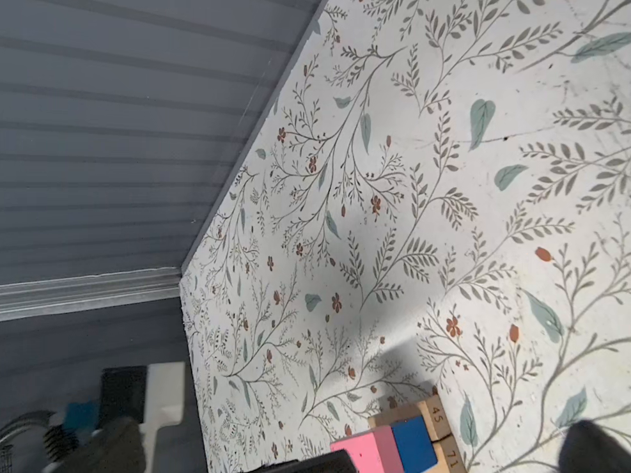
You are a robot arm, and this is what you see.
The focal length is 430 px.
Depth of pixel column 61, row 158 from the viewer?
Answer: 22 inches
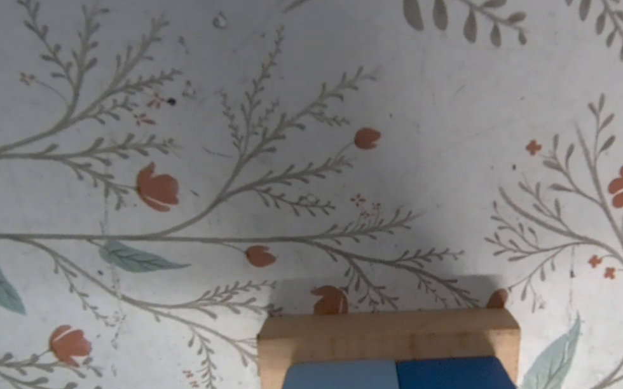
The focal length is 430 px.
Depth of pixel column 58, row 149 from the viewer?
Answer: 5 inches
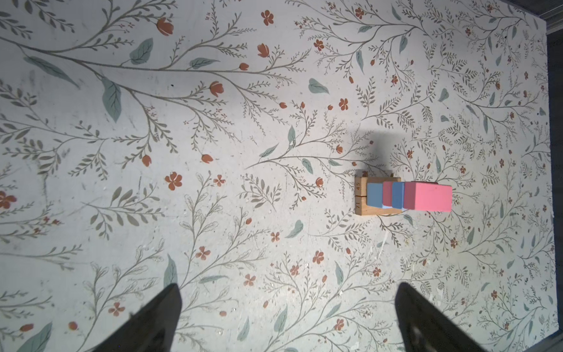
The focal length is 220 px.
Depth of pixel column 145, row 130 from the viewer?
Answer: 9 inches
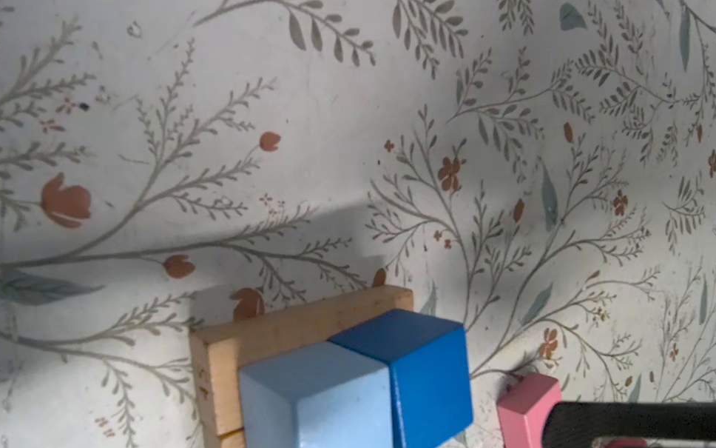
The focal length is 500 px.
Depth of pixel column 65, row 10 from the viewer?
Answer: 5 inches
